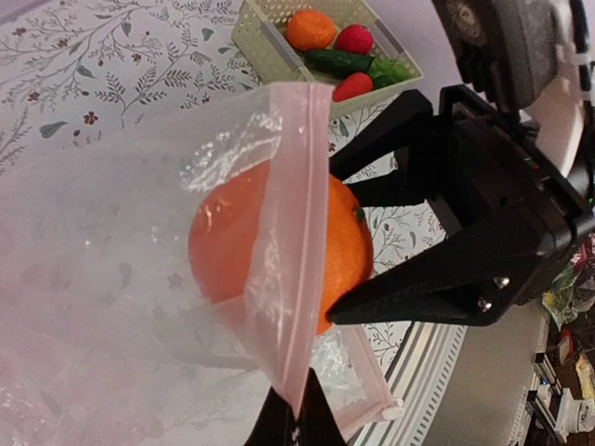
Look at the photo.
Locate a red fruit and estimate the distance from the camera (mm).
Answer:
x=354, y=38, 483 mm
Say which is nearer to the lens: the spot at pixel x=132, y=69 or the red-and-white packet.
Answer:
This image doesn't seem to have a red-and-white packet in it.
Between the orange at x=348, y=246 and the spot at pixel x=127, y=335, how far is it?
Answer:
The distance of the spot at pixel x=127, y=335 from the orange at x=348, y=246 is about 240 mm.
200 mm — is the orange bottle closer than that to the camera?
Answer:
I don't see an orange bottle.
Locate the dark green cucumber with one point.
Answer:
x=345, y=63
